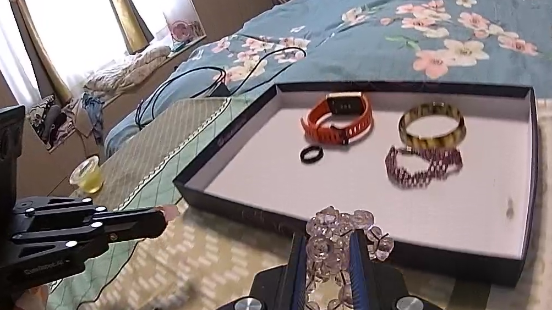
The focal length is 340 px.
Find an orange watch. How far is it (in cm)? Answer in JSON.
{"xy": [340, 103], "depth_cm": 35.7}
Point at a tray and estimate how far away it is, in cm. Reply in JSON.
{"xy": [465, 225], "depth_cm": 21.4}
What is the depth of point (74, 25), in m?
1.820
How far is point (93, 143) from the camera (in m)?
1.780
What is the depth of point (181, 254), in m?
0.268
